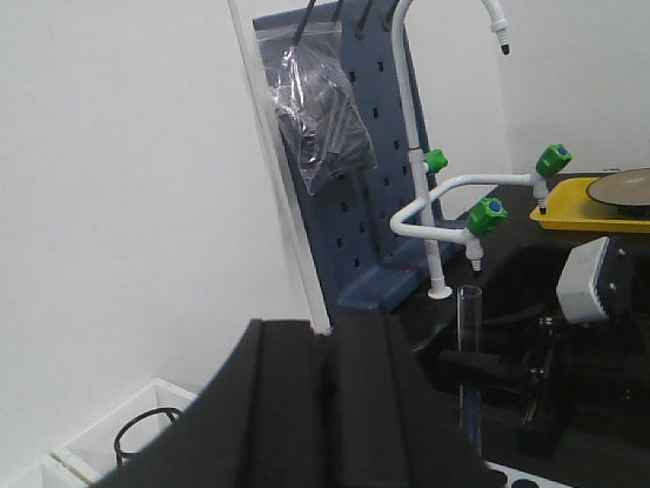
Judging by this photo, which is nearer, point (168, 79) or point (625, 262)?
point (625, 262)

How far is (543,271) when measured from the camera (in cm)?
117.6

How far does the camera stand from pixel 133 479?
2.77 inches

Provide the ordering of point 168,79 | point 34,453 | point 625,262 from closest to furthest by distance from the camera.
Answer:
point 625,262 → point 34,453 → point 168,79

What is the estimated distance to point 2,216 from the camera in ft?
2.13

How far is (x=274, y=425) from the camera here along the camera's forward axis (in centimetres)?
8.5

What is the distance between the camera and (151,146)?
779 mm

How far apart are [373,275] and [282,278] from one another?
0.20 metres

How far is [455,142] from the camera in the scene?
1377 millimetres

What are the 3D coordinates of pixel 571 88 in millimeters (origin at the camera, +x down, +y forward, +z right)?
(-378, 1396, 600)

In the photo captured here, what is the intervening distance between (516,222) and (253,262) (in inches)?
25.51

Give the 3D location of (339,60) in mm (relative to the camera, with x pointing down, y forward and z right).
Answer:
(-308, 956, 24)

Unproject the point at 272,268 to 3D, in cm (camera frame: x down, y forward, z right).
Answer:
(4.1, 96.4, -8.8)

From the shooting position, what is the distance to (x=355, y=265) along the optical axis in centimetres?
108.2

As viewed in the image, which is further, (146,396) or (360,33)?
(360,33)

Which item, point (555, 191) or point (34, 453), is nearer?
point (34, 453)

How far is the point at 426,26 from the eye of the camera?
124.5 centimetres

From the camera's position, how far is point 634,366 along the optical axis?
0.44m

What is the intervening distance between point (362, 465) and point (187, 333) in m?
0.81

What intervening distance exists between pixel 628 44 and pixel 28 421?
1345mm

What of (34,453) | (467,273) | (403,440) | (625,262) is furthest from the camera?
(467,273)

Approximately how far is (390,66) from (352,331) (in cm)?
107.9
